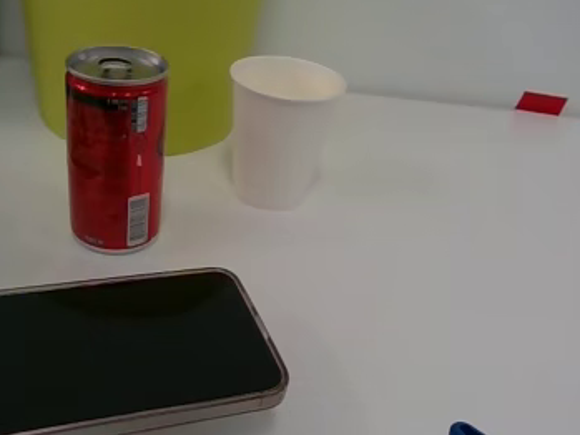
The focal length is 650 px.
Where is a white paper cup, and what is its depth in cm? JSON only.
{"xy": [278, 117], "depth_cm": 38.2}
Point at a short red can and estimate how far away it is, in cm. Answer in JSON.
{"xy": [115, 110], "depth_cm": 32.0}
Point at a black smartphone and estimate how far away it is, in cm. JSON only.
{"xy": [12, 371], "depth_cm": 25.1}
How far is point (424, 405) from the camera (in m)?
0.303
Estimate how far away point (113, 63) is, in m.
0.333
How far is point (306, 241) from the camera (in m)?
0.404
